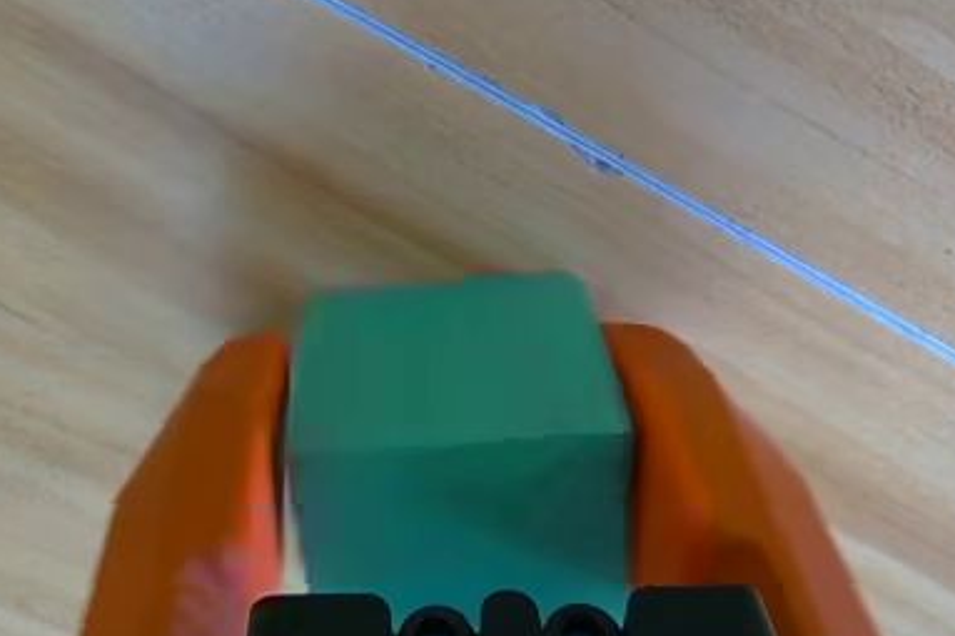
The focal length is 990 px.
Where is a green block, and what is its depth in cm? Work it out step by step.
Position in the image: (460, 430)
Edge pixels: (285, 455), (631, 443)
Span in the image = √((631 - 285)² + (455 - 443)²) = 346 px
Physical span ≈ 4.1 cm
Distance from the camera = focal length × physical span / span in the image = 990 × 4.1 / 346 = 11.7 cm
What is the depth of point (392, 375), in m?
0.13
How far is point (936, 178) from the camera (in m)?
0.14
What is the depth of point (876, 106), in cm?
13.3
